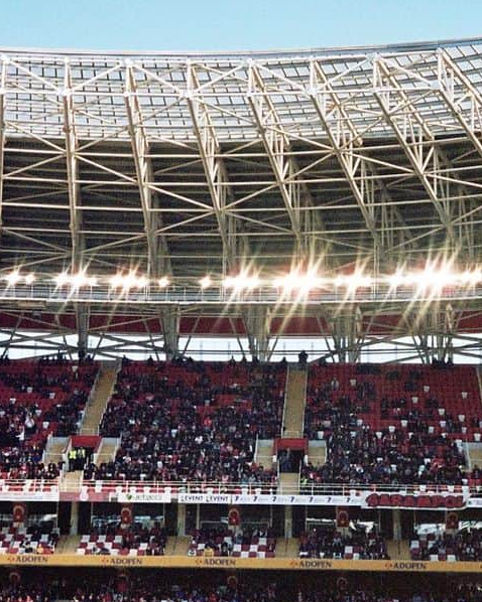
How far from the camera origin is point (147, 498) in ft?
162

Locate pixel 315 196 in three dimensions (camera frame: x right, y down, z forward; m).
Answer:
(3.60, -5.06, 56.74)

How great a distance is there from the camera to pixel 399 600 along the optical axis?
47564 mm

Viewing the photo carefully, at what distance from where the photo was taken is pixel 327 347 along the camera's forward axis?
66342mm

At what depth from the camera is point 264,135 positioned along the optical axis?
155 feet

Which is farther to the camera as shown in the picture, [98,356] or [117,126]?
[98,356]

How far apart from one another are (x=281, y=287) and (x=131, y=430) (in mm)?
9752

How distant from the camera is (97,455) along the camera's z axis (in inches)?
2119

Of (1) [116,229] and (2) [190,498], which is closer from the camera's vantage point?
(2) [190,498]

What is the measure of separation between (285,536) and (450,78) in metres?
20.3

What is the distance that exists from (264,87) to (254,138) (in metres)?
6.44

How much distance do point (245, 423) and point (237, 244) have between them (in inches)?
385

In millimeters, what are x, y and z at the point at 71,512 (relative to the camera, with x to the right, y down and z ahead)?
(-7412, 9272, 51722)

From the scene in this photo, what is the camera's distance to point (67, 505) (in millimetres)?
52228

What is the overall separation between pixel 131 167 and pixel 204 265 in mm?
9063

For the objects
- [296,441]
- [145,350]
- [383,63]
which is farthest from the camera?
[145,350]

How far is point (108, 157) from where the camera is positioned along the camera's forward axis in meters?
51.9

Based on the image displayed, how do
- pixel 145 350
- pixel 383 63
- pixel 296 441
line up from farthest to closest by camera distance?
pixel 145 350
pixel 296 441
pixel 383 63

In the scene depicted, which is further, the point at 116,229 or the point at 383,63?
the point at 116,229

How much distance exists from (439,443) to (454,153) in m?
13.3

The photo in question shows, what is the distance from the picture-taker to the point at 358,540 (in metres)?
49.0

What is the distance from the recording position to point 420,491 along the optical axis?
49110 mm

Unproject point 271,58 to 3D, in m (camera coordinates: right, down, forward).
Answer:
(1.17, -9.15, 44.17)
